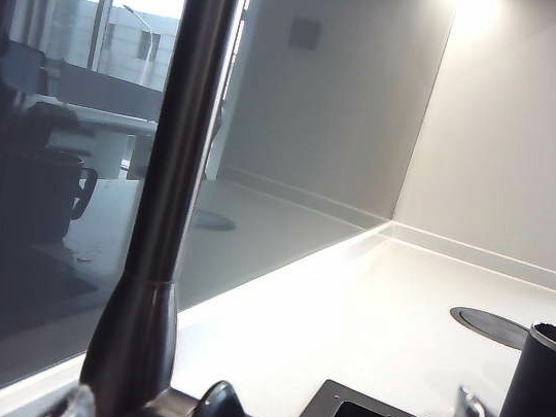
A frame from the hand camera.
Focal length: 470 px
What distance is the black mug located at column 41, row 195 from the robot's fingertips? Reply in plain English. About 209 millimetres from the black mug located at column 41, row 195.
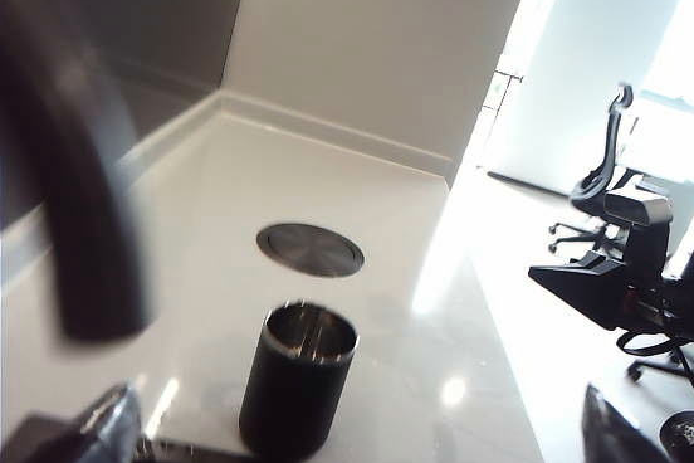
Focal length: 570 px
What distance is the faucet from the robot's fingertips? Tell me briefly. About 91 millimetres from the faucet.
